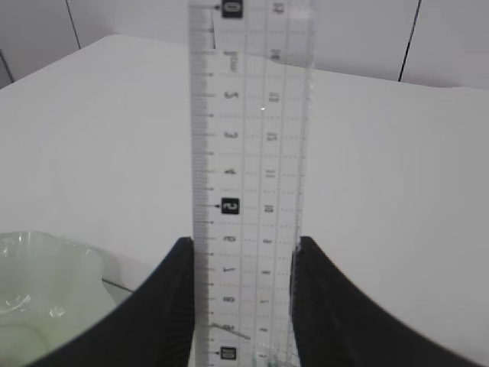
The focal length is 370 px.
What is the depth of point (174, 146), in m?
0.564
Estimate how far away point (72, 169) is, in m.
0.524
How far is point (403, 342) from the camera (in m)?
0.066
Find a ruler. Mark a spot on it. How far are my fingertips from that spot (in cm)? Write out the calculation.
Where the fingertips would meet: pixel (242, 247), depth ≈ 12.1 cm
Ruler: pixel (250, 66), depth ≈ 9.5 cm
Forward = object depth - fingertip depth = 9.5 - 12.1 = -2.6 cm
Right of the fingertips ≈ 0.2 cm
Down from the fingertips ≈ -5.1 cm
Straight-line distance = √(forward² + right² + down²) = √((-2.6)² + 0.2² + (-5.1)²) = 5.7 cm
